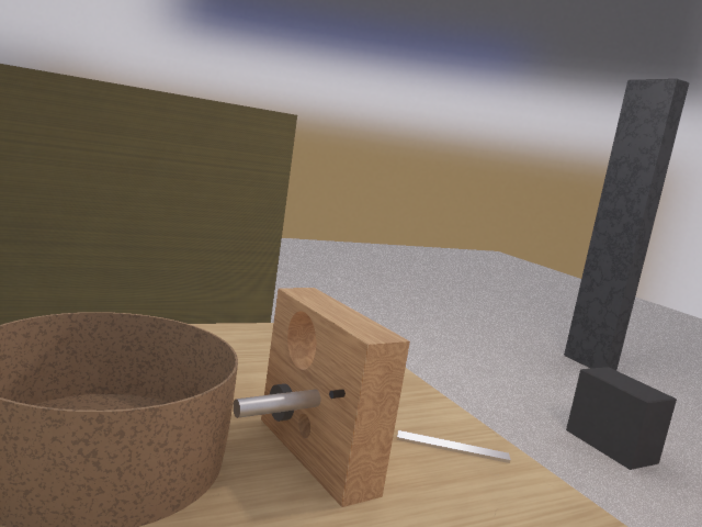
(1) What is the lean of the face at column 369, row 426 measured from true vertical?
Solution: 0 deg
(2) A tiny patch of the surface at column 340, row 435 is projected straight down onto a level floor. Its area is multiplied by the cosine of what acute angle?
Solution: 90 deg
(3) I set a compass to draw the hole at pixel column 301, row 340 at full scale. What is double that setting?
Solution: 5 cm
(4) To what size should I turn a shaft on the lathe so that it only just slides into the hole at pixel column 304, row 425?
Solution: 2 cm
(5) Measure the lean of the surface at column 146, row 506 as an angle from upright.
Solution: 5 deg
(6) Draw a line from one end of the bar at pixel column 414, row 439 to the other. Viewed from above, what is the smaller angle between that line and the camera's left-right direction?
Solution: 8 deg
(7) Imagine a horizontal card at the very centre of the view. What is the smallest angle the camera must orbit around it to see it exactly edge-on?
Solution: 11 deg
